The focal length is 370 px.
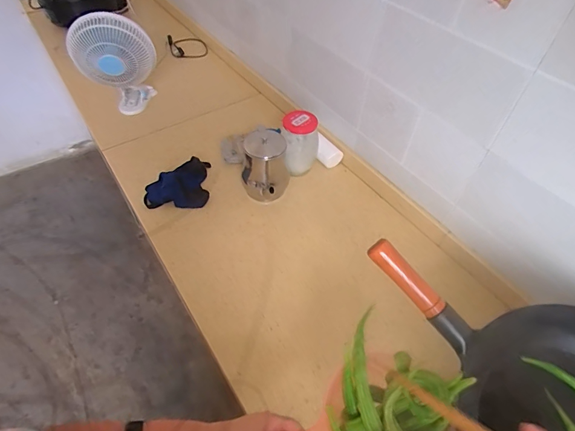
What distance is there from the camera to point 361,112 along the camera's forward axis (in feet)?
3.121

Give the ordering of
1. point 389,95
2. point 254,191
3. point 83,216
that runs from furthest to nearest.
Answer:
point 83,216, point 254,191, point 389,95

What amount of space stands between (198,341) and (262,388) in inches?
36.60

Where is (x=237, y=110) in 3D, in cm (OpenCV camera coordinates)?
(-18.4, -38.2, 134.8)

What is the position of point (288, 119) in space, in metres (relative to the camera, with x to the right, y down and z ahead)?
(0.002, -0.246, 0.958)

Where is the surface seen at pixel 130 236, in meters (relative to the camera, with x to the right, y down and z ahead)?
(-0.837, 0.112, 1.955)

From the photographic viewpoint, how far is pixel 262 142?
895mm

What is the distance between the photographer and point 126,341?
154.3 centimetres

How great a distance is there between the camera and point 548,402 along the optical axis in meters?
0.578

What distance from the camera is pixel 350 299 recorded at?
79.6 centimetres

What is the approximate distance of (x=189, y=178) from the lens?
102.8 centimetres

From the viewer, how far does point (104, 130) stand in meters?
1.432

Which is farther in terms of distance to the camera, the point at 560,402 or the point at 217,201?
the point at 217,201

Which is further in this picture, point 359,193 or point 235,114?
point 235,114

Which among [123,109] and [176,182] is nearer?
[176,182]

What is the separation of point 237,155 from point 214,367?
2.842ft

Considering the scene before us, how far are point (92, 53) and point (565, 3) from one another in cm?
116.6

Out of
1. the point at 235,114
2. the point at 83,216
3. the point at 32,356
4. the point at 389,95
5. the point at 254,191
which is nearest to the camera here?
the point at 389,95

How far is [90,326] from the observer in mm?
1600

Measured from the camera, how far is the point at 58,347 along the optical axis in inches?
61.00

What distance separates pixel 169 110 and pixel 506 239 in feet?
3.828

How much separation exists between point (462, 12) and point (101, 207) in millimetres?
2127

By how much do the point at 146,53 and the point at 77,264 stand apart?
1198 millimetres
